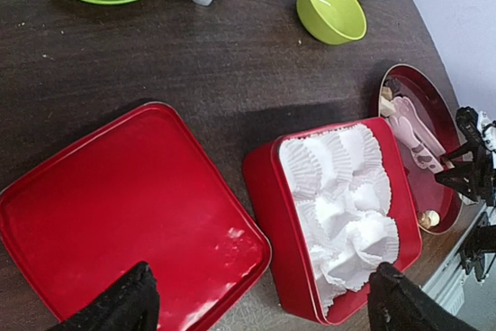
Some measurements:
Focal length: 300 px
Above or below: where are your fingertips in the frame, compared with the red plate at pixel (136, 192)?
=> below
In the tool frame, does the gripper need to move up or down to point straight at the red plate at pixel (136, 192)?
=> down
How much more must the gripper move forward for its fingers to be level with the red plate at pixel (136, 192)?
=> approx. 12.7 cm
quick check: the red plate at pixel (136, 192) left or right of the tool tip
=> left
